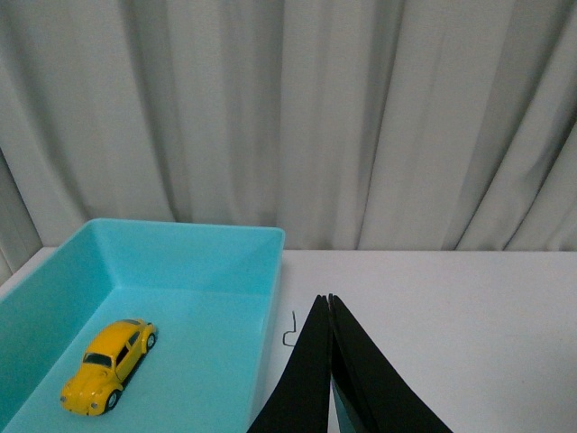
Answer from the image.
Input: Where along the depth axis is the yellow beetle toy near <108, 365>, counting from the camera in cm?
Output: about 33.4cm
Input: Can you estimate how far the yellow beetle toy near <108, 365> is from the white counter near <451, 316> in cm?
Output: about 38.9cm
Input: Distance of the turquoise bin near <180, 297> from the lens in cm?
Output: about 46.6cm
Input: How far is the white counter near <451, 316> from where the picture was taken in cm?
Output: about 44.7cm
